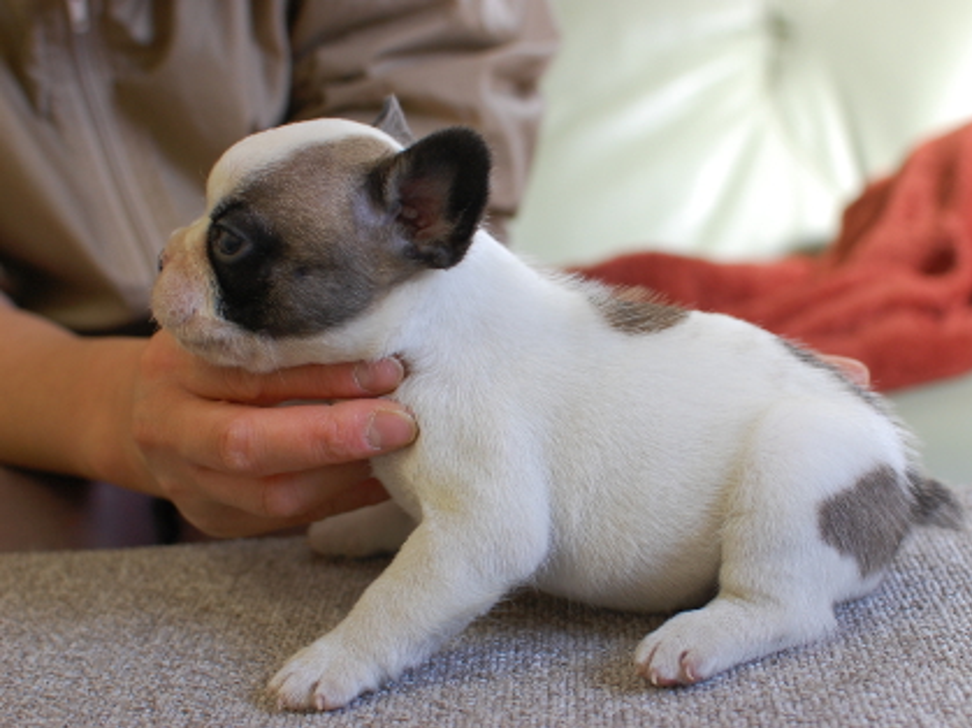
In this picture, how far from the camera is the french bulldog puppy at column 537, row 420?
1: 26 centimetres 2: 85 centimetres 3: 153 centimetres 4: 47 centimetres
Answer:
4
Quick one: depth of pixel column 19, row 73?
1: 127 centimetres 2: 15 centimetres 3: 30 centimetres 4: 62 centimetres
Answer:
4
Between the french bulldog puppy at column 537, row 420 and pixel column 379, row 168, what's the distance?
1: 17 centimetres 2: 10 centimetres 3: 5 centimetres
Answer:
2
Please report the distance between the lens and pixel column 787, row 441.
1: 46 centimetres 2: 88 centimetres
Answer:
1
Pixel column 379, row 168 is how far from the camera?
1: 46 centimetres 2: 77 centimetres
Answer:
1
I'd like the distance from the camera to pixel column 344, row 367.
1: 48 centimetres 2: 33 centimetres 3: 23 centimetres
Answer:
1
